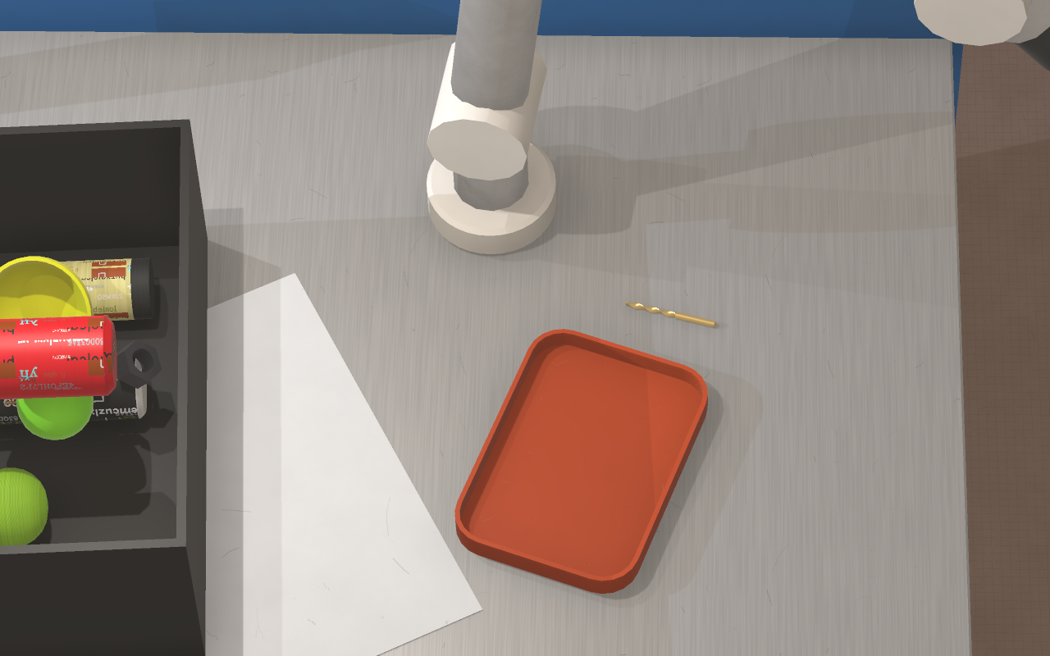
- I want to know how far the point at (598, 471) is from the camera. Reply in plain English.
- The scene depth at the point at (598, 471) is 11.4 ft.
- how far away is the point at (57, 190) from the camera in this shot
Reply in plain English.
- The estimated depth of the point at (57, 190) from the camera is 11.6 ft.
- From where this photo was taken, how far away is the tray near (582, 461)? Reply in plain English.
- Seen from the camera, the tray near (582, 461) lies at a depth of 11.5 ft.
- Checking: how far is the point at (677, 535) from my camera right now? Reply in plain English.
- The point at (677, 535) has a depth from the camera of 11.3 ft.
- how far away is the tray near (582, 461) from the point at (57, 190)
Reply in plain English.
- The 3D distance between the point at (57, 190) and the tray near (582, 461) comes to 1.6 ft.
